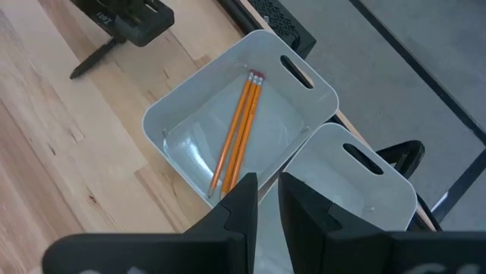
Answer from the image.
The Euclidean distance from the gripper fingertips to the pencils near (237, 133) is 228 millimetres.
